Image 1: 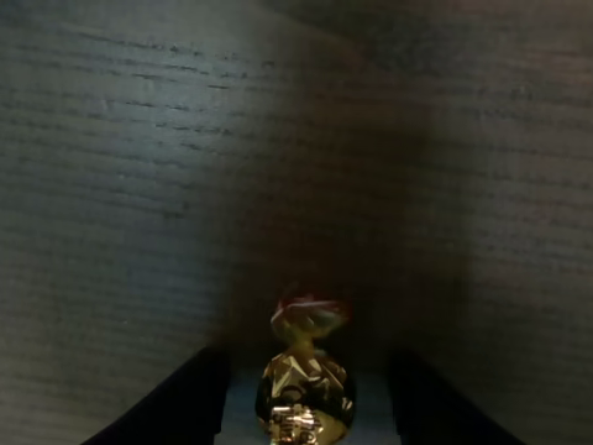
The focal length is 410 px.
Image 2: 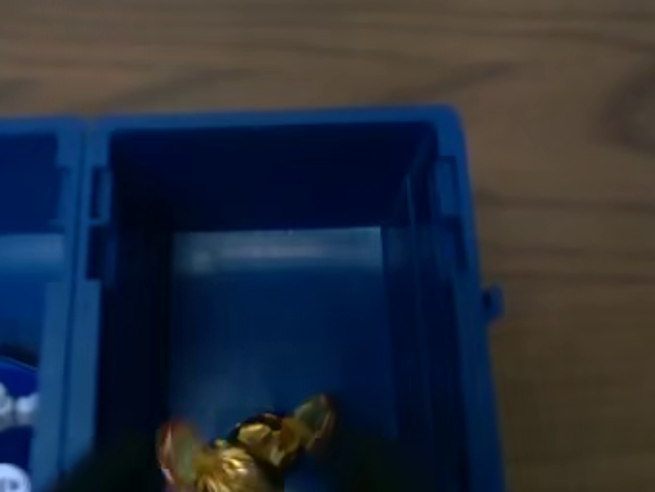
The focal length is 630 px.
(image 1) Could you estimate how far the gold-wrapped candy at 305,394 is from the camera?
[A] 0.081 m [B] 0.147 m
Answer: A
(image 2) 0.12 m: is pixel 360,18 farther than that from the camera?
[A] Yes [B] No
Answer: A
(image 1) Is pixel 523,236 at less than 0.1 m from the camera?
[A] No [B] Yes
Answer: B
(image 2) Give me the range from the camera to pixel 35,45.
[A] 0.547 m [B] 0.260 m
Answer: B
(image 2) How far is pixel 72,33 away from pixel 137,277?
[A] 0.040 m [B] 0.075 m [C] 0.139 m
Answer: C
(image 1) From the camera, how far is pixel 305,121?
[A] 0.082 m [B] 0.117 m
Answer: A
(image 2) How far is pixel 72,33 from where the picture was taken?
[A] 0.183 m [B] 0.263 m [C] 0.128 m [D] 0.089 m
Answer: B
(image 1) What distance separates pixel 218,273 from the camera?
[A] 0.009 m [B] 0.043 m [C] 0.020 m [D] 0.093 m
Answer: D
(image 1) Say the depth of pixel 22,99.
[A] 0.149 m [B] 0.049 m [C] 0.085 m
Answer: C
